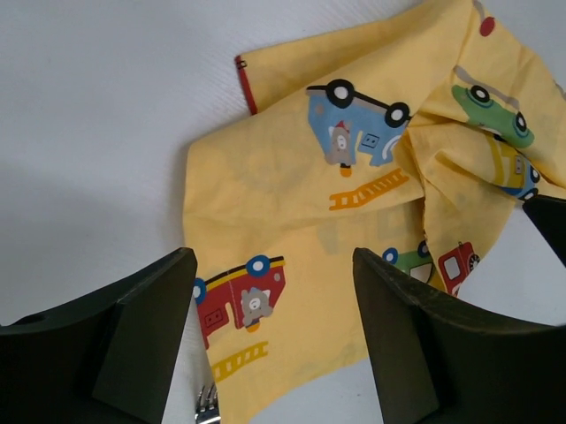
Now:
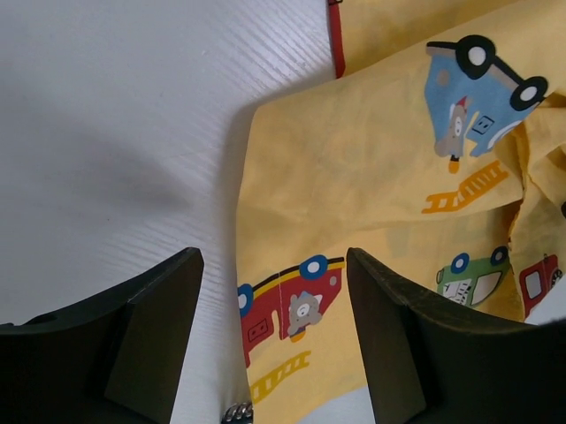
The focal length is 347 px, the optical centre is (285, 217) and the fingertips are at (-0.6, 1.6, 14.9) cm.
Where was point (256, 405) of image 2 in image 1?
[219, 384]
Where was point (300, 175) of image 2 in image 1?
[228, 188]
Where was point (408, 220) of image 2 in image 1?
[321, 217]
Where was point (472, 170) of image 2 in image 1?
[375, 177]
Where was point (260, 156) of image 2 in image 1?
[196, 178]
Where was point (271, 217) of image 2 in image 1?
[211, 223]
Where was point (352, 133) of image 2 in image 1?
[262, 154]
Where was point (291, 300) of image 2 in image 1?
[242, 295]
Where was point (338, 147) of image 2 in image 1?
[254, 165]
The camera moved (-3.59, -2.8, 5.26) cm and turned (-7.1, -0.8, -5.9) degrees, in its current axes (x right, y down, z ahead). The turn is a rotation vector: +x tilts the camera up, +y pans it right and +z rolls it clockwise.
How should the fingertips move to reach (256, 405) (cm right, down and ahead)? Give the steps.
Same point in image 1: (219, 384)
Lens distortion: small
With the camera's turn undone = (219, 384) rotated by (7.1, 0.8, 5.9) degrees = (213, 327)
Parallax in y = 327 − 405 = -78 px
Pixels from centre = 327 − 217 = 110 px
Depth = (focal length × move down − pixels from centre × move ahead) / parallax = (347 × (-2.8) − 110 × 5.26) / (-78) = (-971.6 − 578.6) / (-78) = -1550.2 / (-78) = 19.9 cm
Right of the camera = (x − centre x) × depth / focal length = (256 − 285) × 19.9 / 347 = -1.7 cm
Down from the camera = (y − centre y) × depth / focal length = (405 − 217) × 19.9 / 347 = 10.8 cm
From the fingertips = (right, down, depth) − fingertips = (-1.7, 10.8, 19.9) − (-0.6, 1.6, 14.9) = (-1.1, 9.2, 5.0) cm
Would the fingertips close on that exact spot? no
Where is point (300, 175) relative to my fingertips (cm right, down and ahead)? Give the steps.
Same point in image 1: (228, 188)
Lens distortion: small
With the camera's turn undone = (228, 188) rotated by (7.1, 0.8, 5.9) degrees = (237, 139)
Parallax in x = 237 − 300 = -63 px
Pixels from centre = 237 − 285 = -48 px
Depth = (focal length × move right − pixels from centre × move ahead) / parallax = (347 × (-3.59) − (-48) × 5.26) / (-63) = (-1245.73 − (-252.48)) / (-63) = -993.25 / (-63) = 15.8 cm
Right of the camera = (x − centre x) × depth / focal length = (300 − 285) × 15.8 / 347 = 0.7 cm
Down from the camera = (y − centre y) × depth / focal length = (175 − 217) × 15.8 / 347 = -1.9 cm
From the fingertips = (right, down, depth) − fingertips = (0.7, -1.9, 15.8) − (-0.6, 1.6, 14.9) = (1.3, -3.5, 0.9) cm
Would the fingertips close on that exact spot? no
